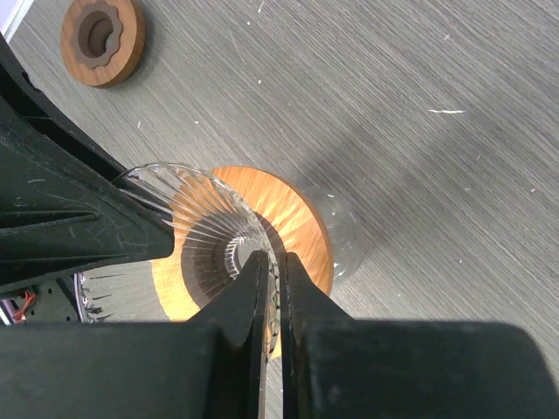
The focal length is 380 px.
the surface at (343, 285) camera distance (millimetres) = 314
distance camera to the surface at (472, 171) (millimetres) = 277
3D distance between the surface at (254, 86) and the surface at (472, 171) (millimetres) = 193
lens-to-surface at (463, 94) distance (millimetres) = 278
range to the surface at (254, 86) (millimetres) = 338
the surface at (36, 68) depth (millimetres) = 439
